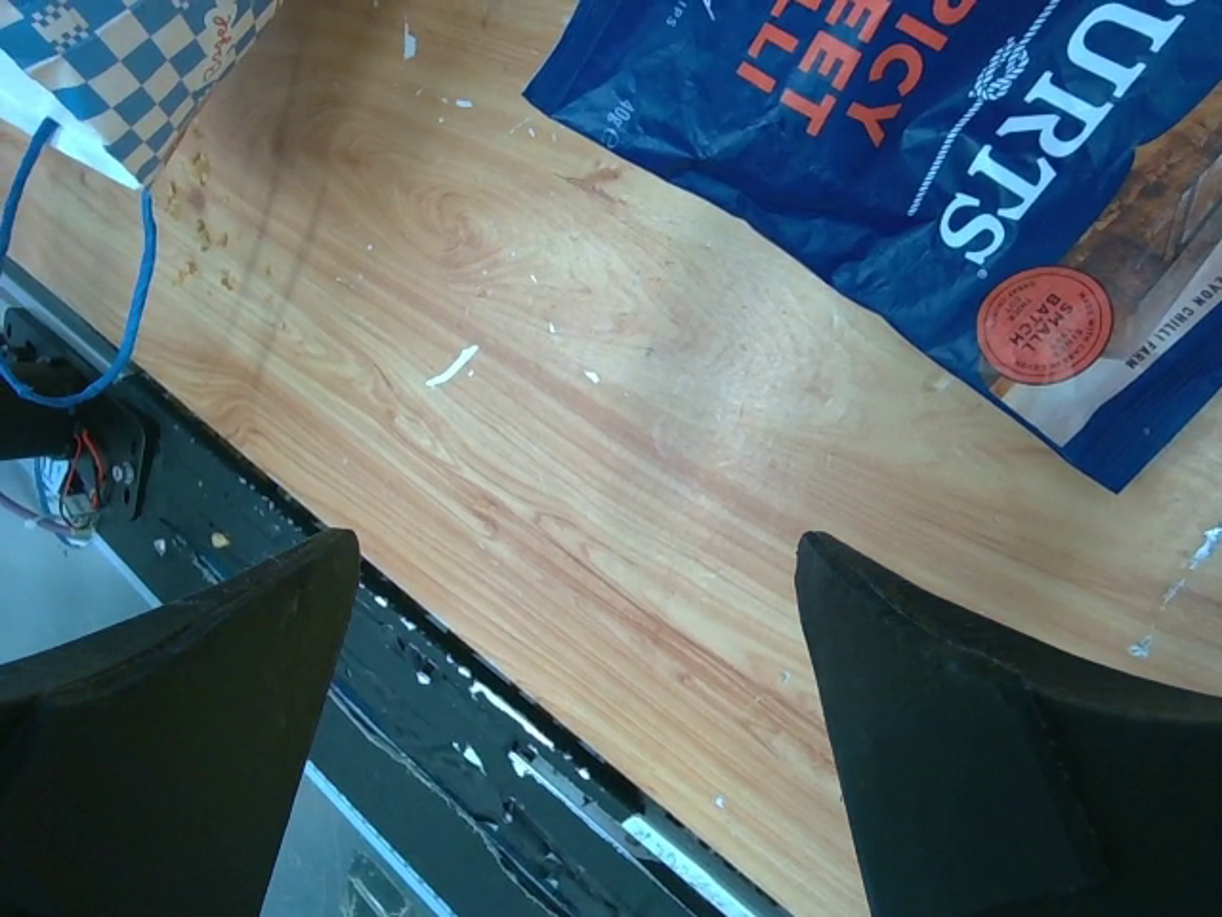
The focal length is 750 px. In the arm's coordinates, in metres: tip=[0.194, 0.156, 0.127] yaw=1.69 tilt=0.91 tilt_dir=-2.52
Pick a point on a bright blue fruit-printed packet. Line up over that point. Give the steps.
Bright blue fruit-printed packet: at (995, 170)
Going straight down, the gripper lands at: (769, 482)
Gap right in the picture ~ 0.067 m
Gap up in the picture ~ 0.085 m
Picture right, in the arm's axes = (cos(yaw), sin(yaw)) = (cos(1.69), sin(1.69)) = (-0.119, 0.993)
Picture up, in the arm's axes = (-sin(yaw), cos(yaw)) = (-0.993, -0.119)
Move = gap right * picture right + gap up * picture up = 0.067 * (-0.119, 0.993) + 0.085 * (-0.993, -0.119) = (-0.092, 0.056) m
New position = tip + move = (0.194, 0.156) + (-0.092, 0.056) = (0.102, 0.212) m
Distance to move = sqrt((-0.092)**2 + 0.056**2) = 0.108 m
Lined up before moving (within 0.02 m)? 0.108 >= 0.02, so no
